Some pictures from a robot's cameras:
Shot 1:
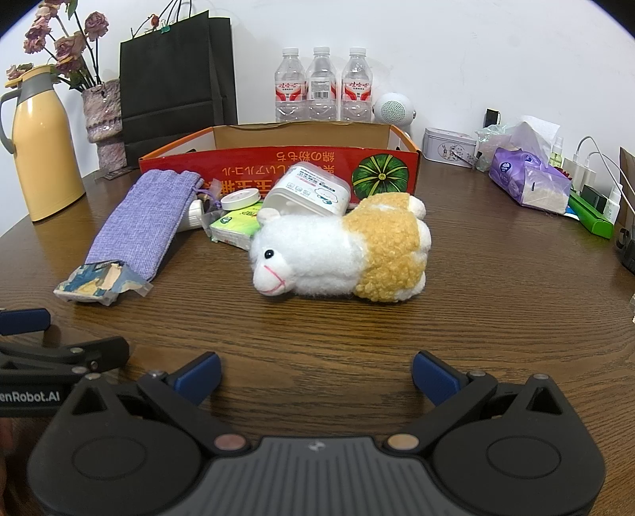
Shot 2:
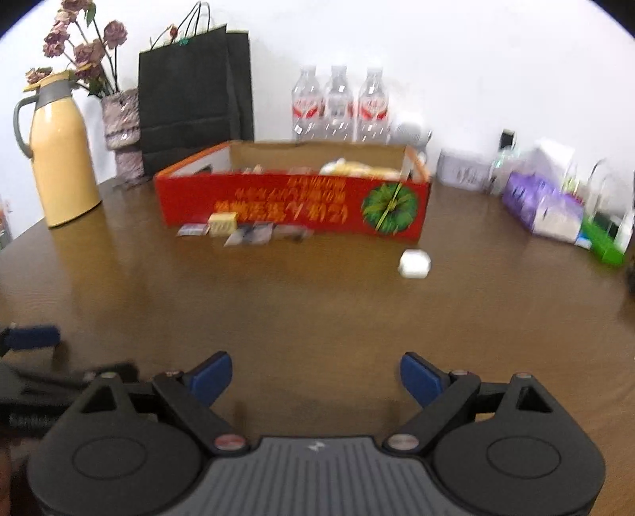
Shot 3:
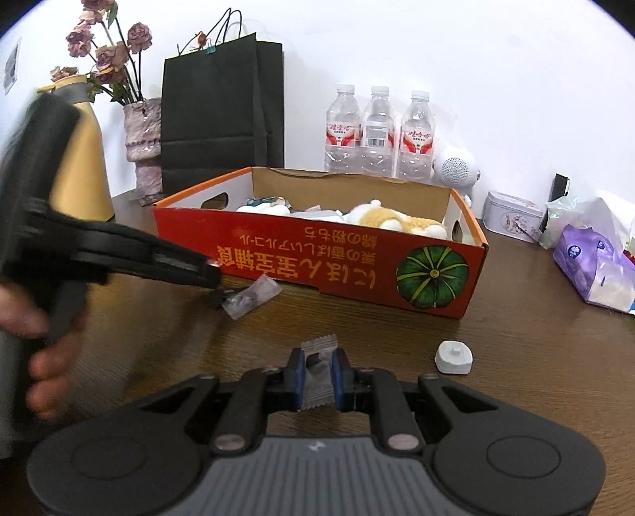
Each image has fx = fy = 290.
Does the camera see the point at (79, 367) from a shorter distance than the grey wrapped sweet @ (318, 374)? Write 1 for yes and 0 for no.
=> 0
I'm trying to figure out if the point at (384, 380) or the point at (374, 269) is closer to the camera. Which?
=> The point at (384, 380).
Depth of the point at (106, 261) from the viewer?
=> 12.7 centimetres.
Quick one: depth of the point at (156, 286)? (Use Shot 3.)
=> 27.6 centimetres.
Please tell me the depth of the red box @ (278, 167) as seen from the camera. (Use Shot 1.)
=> 29.1 centimetres.
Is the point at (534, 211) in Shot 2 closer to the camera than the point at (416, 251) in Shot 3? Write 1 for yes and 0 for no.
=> 0
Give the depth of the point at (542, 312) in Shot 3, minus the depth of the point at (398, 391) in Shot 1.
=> 10.4 centimetres.
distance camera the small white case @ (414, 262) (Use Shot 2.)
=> 26.3 centimetres.
